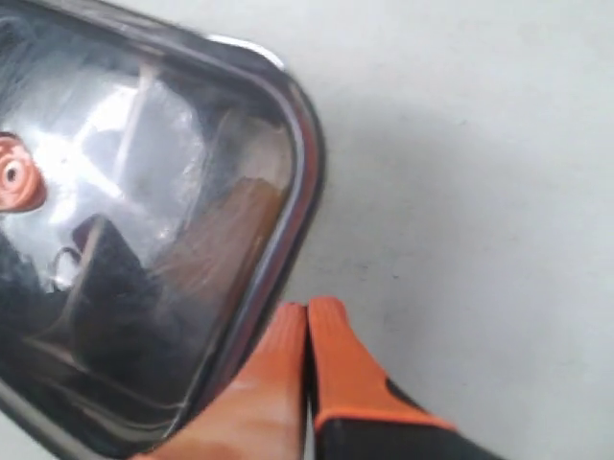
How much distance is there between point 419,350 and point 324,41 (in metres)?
0.153

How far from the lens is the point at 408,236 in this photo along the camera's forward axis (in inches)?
8.32

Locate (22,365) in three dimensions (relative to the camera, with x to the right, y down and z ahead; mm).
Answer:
(-115, 64, 194)

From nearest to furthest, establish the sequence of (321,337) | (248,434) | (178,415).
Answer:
(248,434) < (321,337) < (178,415)

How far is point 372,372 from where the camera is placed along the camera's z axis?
0.082 metres

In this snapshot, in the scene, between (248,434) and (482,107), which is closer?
(248,434)

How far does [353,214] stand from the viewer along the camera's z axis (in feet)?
0.723

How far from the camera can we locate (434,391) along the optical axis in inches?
7.89

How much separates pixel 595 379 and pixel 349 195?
0.122 metres

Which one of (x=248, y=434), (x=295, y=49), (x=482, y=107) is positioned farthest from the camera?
(x=295, y=49)

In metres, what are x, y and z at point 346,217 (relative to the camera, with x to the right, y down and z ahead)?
(0.019, 0.004, 0.221)

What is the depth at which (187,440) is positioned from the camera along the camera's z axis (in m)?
0.063

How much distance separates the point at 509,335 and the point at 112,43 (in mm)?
214

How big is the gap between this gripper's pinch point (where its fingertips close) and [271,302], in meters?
0.078

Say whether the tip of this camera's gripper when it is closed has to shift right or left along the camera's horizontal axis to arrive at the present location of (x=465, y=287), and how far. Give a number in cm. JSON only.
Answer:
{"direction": "right", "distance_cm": 6.8}

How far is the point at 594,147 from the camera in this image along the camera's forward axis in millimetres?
192

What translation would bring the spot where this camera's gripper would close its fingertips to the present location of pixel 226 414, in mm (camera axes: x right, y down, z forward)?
(-11, -2, -50)

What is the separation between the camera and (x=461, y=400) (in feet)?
0.646

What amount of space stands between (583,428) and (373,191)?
0.125 m

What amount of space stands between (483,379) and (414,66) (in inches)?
5.52

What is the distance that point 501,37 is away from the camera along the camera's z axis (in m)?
0.209

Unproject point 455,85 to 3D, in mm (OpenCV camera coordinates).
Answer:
(67, -55, 213)

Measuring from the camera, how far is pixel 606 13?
0.646 ft

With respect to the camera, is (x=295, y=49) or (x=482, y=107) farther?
(x=295, y=49)

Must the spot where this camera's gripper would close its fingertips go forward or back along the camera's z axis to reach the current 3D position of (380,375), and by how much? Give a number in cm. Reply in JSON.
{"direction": "back", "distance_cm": 3.8}

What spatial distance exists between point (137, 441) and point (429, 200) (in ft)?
0.491

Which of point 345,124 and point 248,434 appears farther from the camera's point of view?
point 345,124
